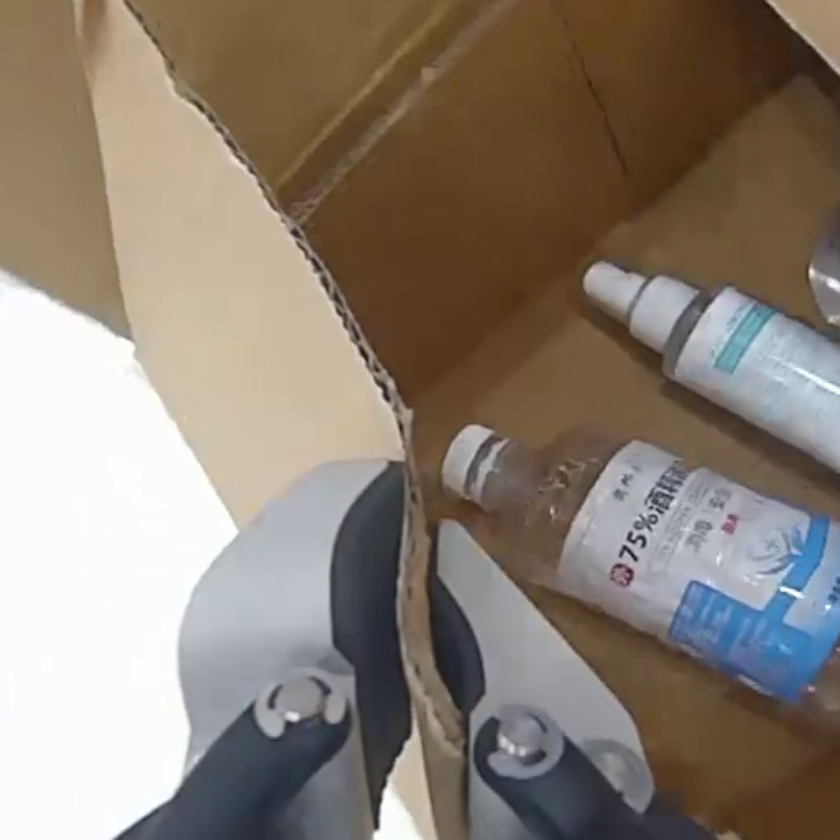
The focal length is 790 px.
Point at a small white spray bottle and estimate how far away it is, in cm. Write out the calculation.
Position in the image: (789, 372)
Edge pixels: (727, 412), (782, 312)
Size in pixels = √((782 - 727)² + (412 - 312)²) = 114 px
True size ≈ 3.7 cm
Distance = focal length · true size / size in pixels = 790 · 3.7 / 114 = 25.6 cm
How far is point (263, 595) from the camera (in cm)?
9.4
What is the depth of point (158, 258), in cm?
14.8
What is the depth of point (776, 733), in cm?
28.3
